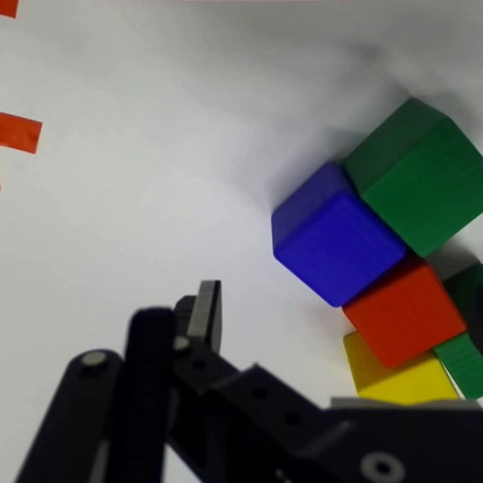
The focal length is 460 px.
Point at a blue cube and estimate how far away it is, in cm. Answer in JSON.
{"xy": [341, 245], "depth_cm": 22.4}
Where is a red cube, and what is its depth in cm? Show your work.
Position in the image: (406, 311)
Endpoints: (364, 340), (444, 289)
Size in pixels = √((444 - 364)² + (340 - 289)²) = 95 px
True size ≈ 5.0 cm
Depth = focal length · true size / size in pixels = 460 · 5.0 / 95 = 24.2 cm
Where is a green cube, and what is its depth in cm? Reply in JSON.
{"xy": [433, 184], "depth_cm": 20.9}
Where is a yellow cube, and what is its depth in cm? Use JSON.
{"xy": [409, 382], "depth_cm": 26.2}
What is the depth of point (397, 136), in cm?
22.1
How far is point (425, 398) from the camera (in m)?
0.27
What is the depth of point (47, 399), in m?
0.34
